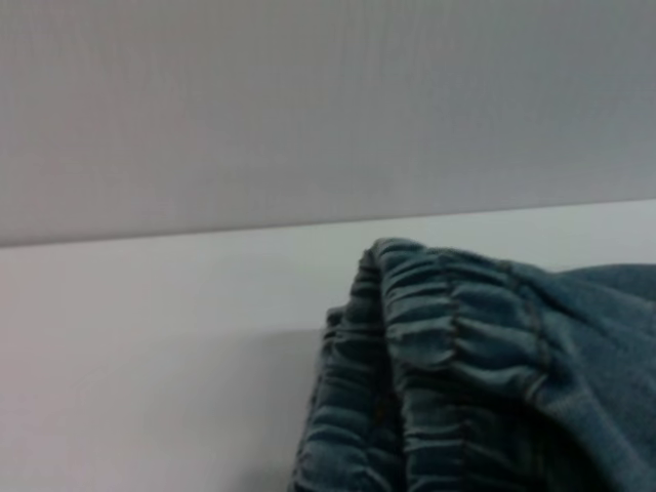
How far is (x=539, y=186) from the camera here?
0.314 metres

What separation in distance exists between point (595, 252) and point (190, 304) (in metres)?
0.186

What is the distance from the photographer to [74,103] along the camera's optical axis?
9.74 inches

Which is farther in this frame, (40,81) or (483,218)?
(483,218)

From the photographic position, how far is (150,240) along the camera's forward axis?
294 millimetres

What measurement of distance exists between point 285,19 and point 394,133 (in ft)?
0.236

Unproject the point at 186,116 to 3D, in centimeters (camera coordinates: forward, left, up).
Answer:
(25.7, 5.6, 5.5)

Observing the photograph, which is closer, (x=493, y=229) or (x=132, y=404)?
(x=132, y=404)

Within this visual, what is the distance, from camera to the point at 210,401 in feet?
0.778

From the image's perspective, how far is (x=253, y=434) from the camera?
22.8 centimetres

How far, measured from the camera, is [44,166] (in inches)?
10.52

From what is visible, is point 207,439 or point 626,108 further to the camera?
point 626,108

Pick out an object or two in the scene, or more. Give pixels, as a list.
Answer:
- gathered waistband [451, 339]

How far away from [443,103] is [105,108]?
0.140 m

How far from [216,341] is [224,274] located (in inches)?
1.41

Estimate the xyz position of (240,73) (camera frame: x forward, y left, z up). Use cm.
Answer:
(24.7, 3.2, 6.9)

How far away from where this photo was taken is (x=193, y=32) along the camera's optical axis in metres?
0.233

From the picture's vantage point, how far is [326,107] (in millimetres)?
263
